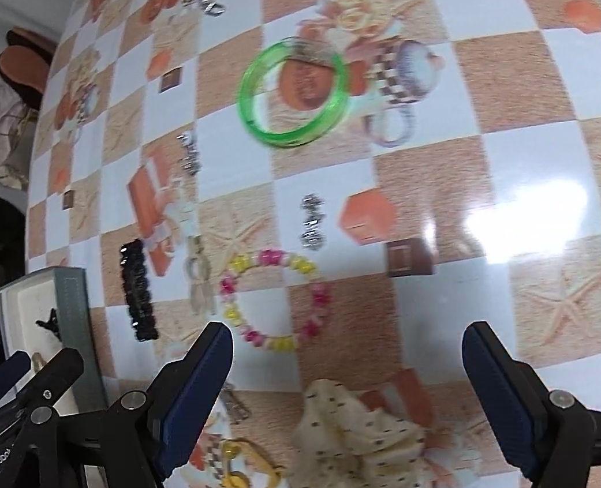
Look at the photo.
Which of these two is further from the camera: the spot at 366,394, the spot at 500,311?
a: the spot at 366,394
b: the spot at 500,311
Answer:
a: the spot at 366,394
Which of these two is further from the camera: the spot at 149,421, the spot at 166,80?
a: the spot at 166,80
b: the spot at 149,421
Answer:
a: the spot at 166,80
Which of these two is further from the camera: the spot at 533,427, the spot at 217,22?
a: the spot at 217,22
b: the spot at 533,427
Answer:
a: the spot at 217,22
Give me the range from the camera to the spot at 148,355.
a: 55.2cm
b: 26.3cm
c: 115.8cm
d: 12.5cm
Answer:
b: 26.3cm
